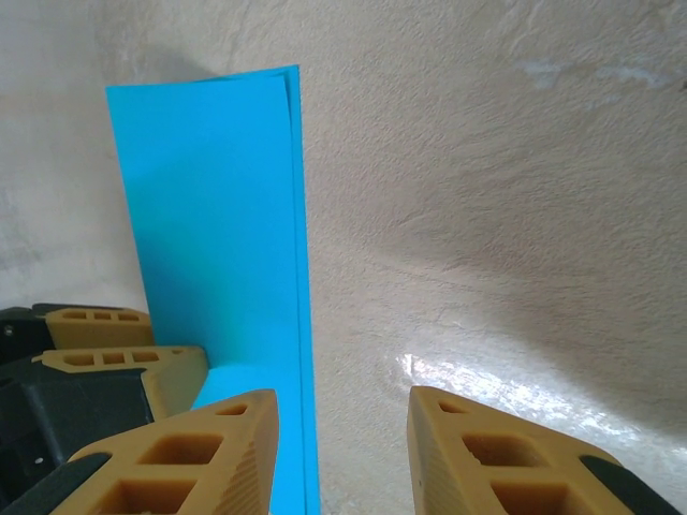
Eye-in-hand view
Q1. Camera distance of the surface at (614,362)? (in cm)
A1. 8.9 cm.

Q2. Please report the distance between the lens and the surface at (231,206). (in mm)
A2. 158 mm.

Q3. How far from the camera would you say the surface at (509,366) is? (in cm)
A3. 10.5 cm.

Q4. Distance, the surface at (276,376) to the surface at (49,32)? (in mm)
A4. 234 mm.

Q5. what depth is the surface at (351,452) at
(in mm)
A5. 153 mm.

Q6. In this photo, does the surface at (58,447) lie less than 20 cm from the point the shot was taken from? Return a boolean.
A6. True

